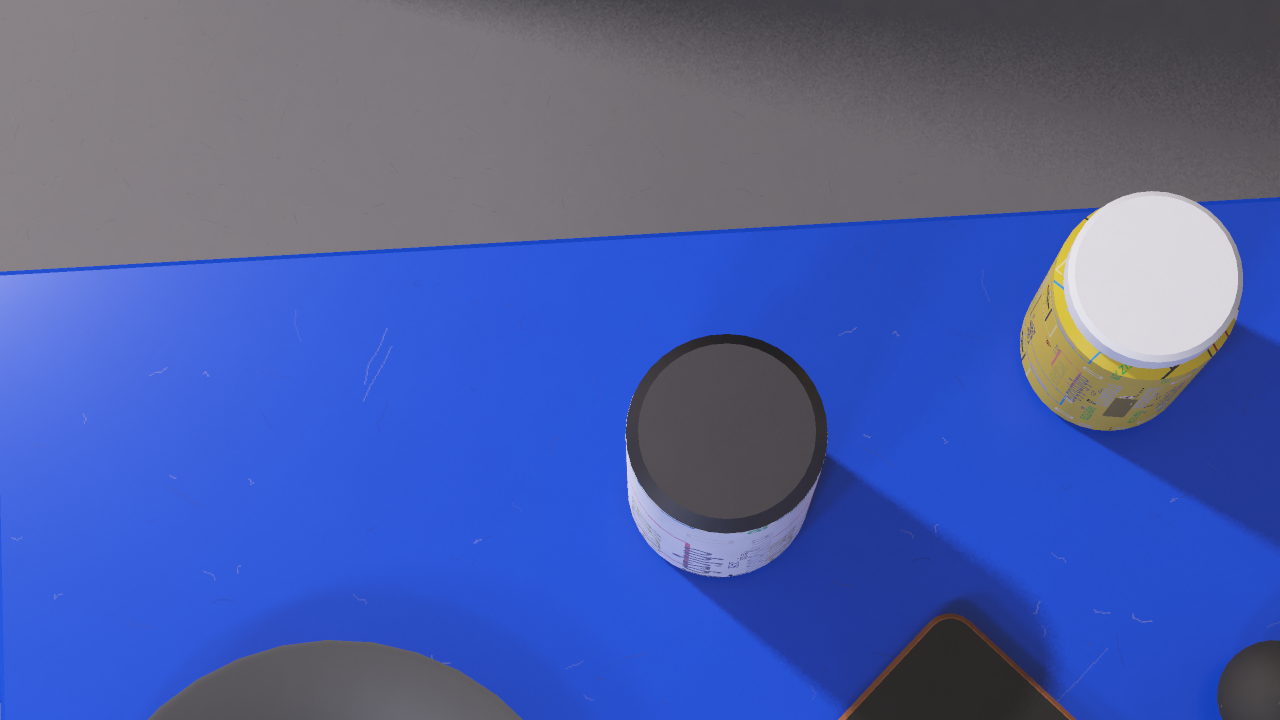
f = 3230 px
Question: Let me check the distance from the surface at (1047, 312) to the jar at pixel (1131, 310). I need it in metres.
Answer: 0.046 meters

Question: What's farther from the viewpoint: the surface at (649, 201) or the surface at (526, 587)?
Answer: the surface at (649, 201)

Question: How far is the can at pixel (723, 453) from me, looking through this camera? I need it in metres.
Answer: 1.049 meters

